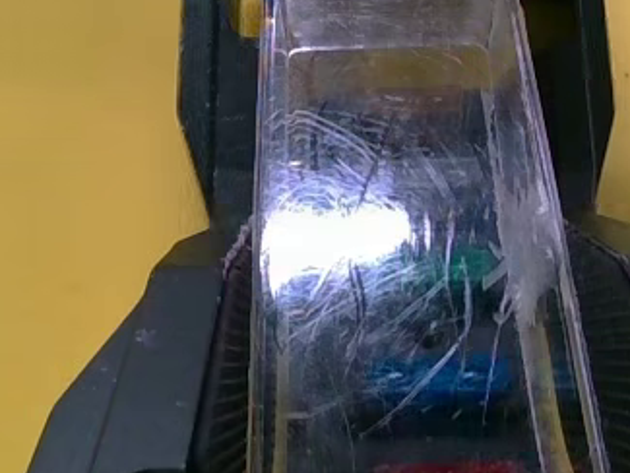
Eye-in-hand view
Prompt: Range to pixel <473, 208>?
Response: 9.7 centimetres.

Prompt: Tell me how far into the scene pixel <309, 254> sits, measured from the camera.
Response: 9.4 centimetres.

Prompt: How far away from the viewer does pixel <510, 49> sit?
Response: 10.6 centimetres.

